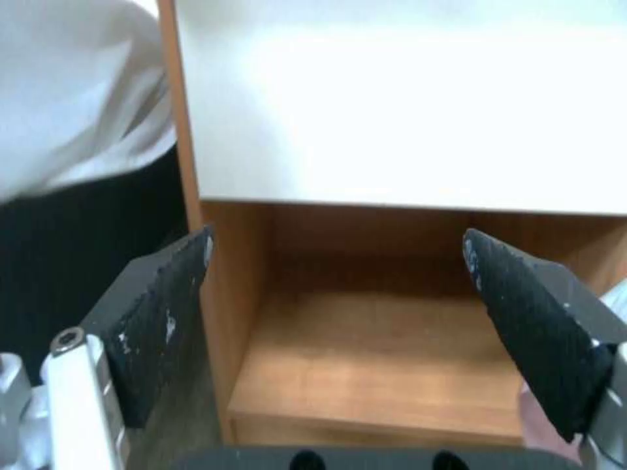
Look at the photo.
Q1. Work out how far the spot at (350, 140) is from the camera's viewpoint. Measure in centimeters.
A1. Looks like 25.0 centimeters.

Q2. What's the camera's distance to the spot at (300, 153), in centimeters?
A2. It's about 25.8 centimeters away.

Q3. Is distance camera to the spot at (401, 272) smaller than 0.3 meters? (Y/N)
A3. N

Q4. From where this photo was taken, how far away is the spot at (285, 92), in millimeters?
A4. Looks like 242 millimeters.

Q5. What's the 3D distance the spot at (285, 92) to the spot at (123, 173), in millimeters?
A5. 147 millimeters

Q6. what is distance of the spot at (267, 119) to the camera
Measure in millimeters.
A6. I'd estimate 251 millimeters.

